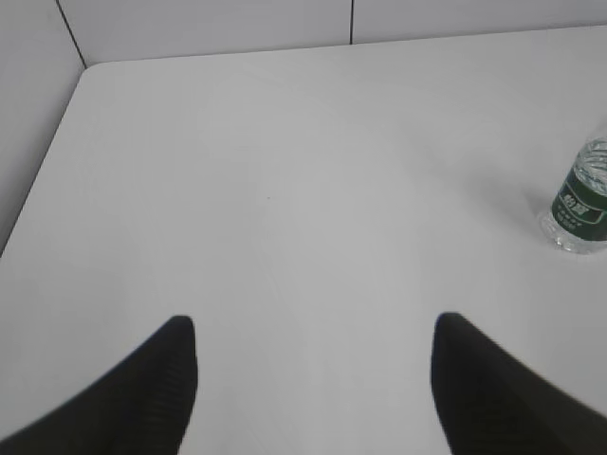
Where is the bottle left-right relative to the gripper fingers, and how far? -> right 8.9 inches
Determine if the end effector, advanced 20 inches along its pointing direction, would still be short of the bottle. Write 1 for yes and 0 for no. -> 0
